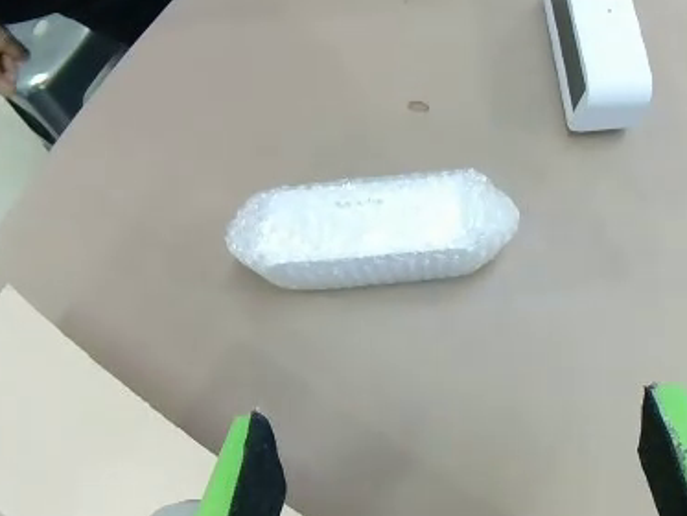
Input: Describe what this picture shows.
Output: A bubble-wrapped item lies on a brownish tabletop near a white device, with green and black gripper fingers at the bottom and right edges and a shiny metal object at the top left.
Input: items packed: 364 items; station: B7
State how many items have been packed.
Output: 364 items
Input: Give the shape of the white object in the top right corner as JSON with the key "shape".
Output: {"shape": "long block with rounded edges"}
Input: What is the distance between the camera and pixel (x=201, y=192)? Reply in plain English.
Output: Along the camera's viewing axis, pixel (x=201, y=192) is 19.7 inches out.
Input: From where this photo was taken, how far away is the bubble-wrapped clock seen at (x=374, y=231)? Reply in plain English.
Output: The z-distance from the camera to the bubble-wrapped clock seen at (x=374, y=231) is 15.6 inches.
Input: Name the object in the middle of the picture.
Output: a bubble-wrapped package
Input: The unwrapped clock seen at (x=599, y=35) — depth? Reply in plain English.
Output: The distance from the camera to the unwrapped clock seen at (x=599, y=35) is 16.4 inches.
